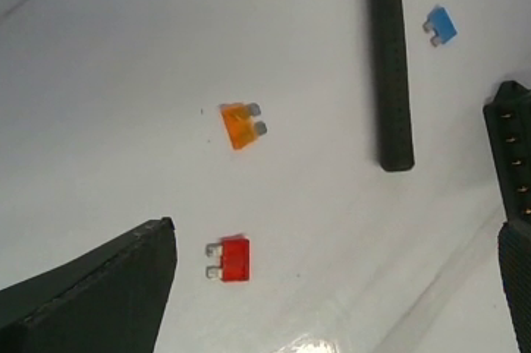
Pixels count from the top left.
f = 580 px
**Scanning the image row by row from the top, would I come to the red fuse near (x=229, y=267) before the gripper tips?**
no

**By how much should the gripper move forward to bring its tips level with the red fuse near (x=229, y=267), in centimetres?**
around 4.4 centimetres

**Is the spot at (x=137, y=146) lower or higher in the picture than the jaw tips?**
higher

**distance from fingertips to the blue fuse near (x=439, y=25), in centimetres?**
around 22.4 centimetres

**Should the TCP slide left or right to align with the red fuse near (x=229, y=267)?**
left

